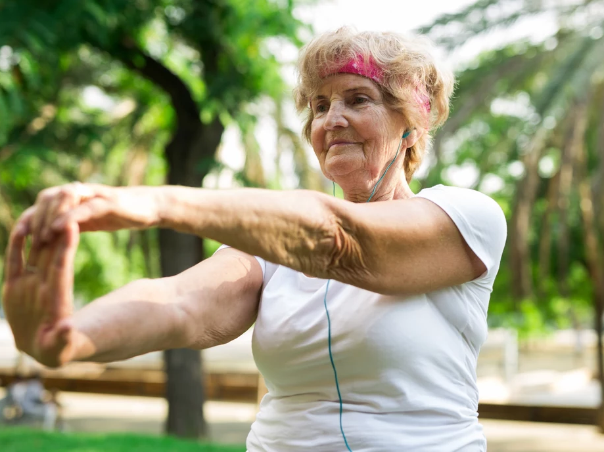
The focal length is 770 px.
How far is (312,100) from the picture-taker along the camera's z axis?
76.5 inches

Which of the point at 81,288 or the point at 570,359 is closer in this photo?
the point at 81,288

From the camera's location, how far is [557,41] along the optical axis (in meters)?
9.04

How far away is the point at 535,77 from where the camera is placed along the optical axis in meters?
10.2

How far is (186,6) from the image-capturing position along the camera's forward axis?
879 cm

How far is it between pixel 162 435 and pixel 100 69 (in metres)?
5.76

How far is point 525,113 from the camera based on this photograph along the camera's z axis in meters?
9.53

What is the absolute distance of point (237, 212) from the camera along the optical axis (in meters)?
1.21

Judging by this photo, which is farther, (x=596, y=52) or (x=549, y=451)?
(x=549, y=451)

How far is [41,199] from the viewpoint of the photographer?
1069 millimetres

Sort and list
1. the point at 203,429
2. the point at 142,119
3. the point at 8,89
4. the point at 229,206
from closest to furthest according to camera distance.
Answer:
the point at 229,206 → the point at 8,89 → the point at 203,429 → the point at 142,119

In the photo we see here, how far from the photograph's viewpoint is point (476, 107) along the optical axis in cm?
861

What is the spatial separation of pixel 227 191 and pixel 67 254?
278 millimetres

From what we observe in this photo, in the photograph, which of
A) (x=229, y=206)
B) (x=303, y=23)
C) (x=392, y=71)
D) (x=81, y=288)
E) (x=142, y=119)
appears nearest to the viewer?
(x=229, y=206)

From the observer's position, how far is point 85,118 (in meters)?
11.1

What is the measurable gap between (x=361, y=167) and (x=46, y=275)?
92cm

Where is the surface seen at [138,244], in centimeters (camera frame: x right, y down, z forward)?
(-283, 32, 1329)

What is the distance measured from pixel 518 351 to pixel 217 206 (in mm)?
31298

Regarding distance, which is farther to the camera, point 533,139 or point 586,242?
point 586,242

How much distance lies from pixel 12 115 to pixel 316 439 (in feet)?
24.0

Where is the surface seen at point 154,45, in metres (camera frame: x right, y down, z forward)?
(-2.14, -2.63, 11.17)

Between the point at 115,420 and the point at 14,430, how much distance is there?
4230 mm

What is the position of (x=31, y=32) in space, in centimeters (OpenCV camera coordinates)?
(-239, -171, 676)
